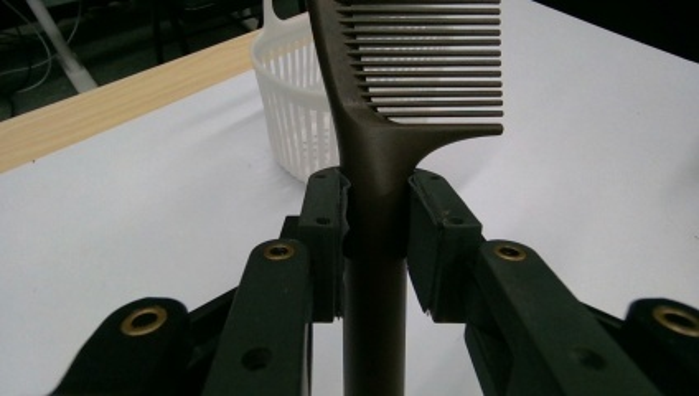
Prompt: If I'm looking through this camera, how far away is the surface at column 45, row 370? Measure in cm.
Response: 17.7 cm.

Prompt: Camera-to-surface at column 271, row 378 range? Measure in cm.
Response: 4.7 cm.

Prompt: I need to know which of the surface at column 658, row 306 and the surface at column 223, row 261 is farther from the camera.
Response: The surface at column 223, row 261.

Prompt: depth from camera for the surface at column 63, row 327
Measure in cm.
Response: 19.1 cm.

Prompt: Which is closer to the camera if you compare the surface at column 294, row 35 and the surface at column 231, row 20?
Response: The surface at column 294, row 35.

